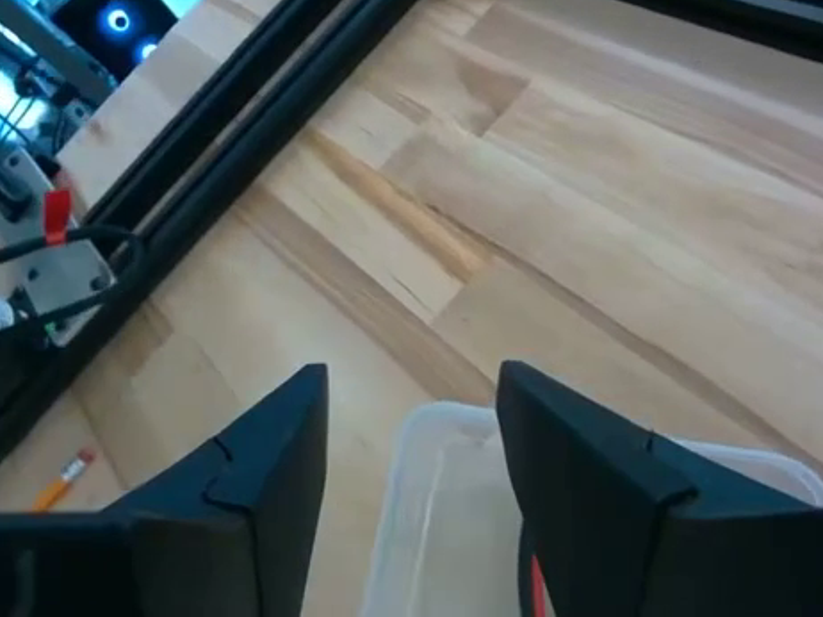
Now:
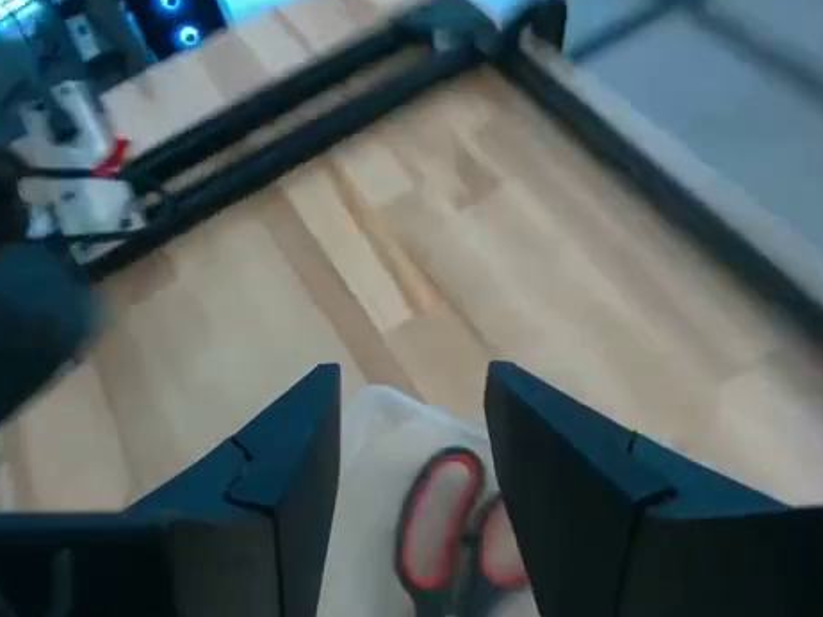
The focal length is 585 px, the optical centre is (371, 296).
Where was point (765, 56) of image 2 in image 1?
out of view
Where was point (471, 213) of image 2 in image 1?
[496, 131]
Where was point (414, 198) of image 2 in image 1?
[420, 139]
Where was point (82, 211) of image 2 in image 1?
[53, 284]
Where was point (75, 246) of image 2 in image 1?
[50, 327]
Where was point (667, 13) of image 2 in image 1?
out of view
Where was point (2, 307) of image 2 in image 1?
moved
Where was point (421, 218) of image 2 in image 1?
[436, 159]
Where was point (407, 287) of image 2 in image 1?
[442, 251]
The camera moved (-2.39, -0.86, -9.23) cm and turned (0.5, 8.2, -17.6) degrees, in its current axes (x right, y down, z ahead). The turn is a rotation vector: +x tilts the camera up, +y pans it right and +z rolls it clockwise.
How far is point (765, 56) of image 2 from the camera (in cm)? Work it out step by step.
In image 1: out of view, so can't triangulate
Estimated depth ≈ 151.7 cm
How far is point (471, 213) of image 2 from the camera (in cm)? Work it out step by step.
In image 1: (496, 131)
Lens distortion: small
With the camera's turn undone = (496, 131) rotated by (-0.5, -8.2, 17.6) degrees = (453, 172)
Disparity in y = 172 − 213 = -41 px
Pixels from centre = 172 − 296 = -124 px
Depth = (focal length × move down − pixels from centre × move ahead) ÷ disparity = (585 × (-0.86) − (-124) × (-9.23)) ÷ (-41) = (-503.1 − 1144.52) ÷ (-41) = -1647.62 ÷ (-41) = 40.2 cm
